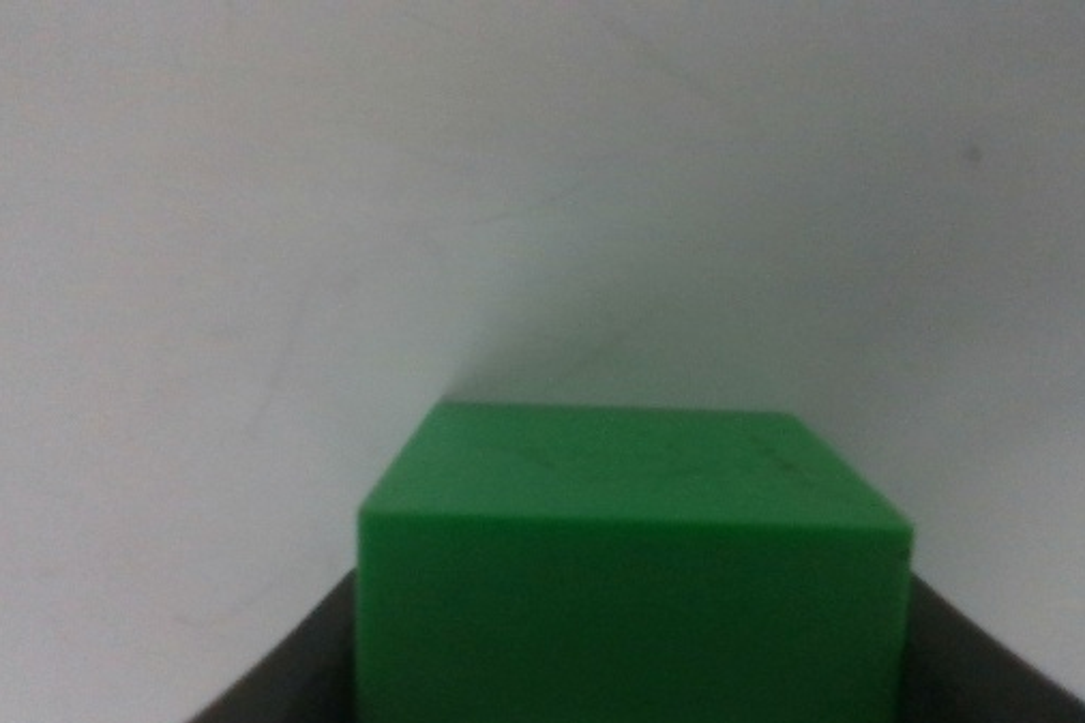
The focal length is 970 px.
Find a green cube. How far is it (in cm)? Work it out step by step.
Pixel: (633, 599)
Edge pixels: (359, 587), (908, 587)
Size in the image = 908 - 359 = 549 px
True size ~ 5.4 cm
Distance = focal length * true size / size in the image = 970 * 5.4 / 549 = 9.5 cm
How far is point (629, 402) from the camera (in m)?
0.138
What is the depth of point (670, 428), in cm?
13.0
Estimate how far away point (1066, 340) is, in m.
0.139
